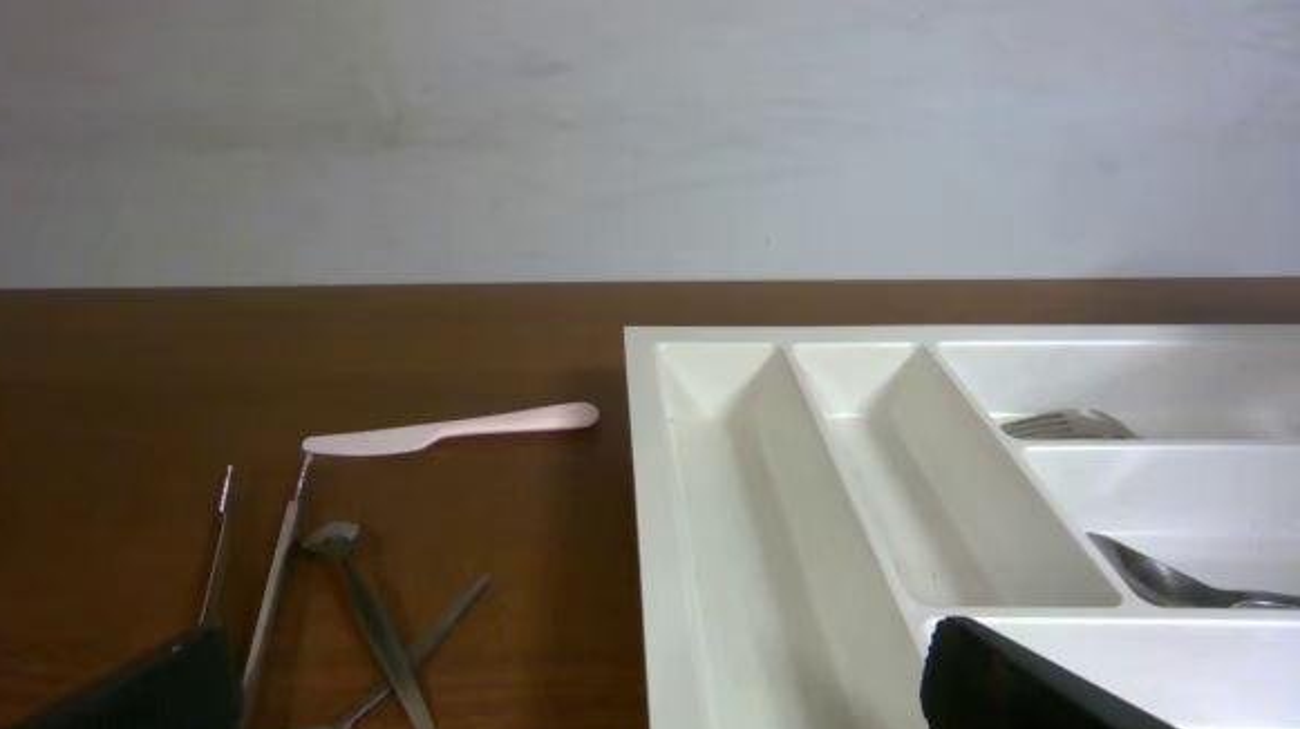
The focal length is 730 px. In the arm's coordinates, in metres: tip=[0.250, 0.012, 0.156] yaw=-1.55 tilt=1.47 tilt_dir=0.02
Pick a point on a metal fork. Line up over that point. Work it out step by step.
Metal fork: pixel (1068, 423)
Going straight down, the gripper lands: below the picture
Offset right in the picture ≈ 0.285 m
Offset up in the picture ≈ 0.296 m
Picture right, in the arm's axes = (cos(yaw), sin(yaw)) = (cos(-1.55), sin(-1.55)) = (0.021, -1.000)
Picture up, in the arm's axes = (-sin(yaw), cos(yaw)) = (1.000, 0.021)
Move = offset right × picture right + offset up × picture up = 0.285 × (0.021, -1.000) + 0.296 × (1.000, 0.021) = (0.302, -0.279) m
Goal = tip + move = (0.250, 0.012) + (0.302, -0.279) = (0.552, -0.267) m
Distance to move = √(0.302² + (-0.279)²) = 0.411 m
Already lined up (within 0.02 m)? 0.411 ≥ 0.02, so no
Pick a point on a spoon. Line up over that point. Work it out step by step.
Spoon: pixel (1162, 584)
Going straight down, the gripper lands: below the picture
Offset right in the picture ≈ 0.255 m
Offset up in the picture ≈ 0.167 m
Picture right, in the arm's axes = (cos(yaw), sin(yaw)) = (cos(-1.55), sin(-1.55)) = (0.021, -1.000)
Picture up, in the arm's axes = (-sin(yaw), cos(yaw)) = (1.000, 0.021)
Move = offset right × picture right + offset up × picture up = 0.255 × (0.021, -1.000) + 0.167 × (1.000, 0.021) = (0.172, -0.251) m
Goal = tip + move = (0.250, 0.012) + (0.172, -0.251) = (0.422, -0.239) m
Distance to move = √(0.172² + (-0.251)²) = 0.304 m
Already lined up (within 0.02 m)? 0.304 ≥ 0.02, so no
